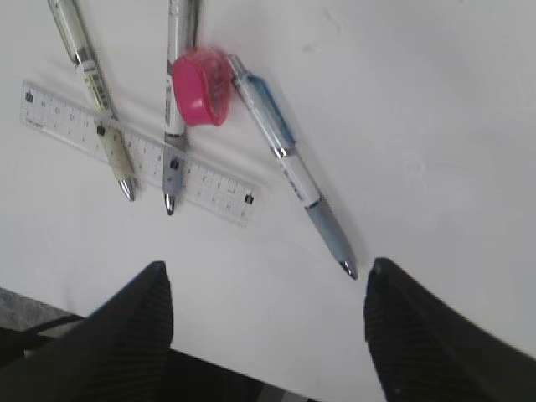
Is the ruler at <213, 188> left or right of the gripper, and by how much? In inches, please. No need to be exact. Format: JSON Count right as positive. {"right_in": -1}
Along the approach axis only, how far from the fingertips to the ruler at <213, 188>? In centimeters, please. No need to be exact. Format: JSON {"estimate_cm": 13}
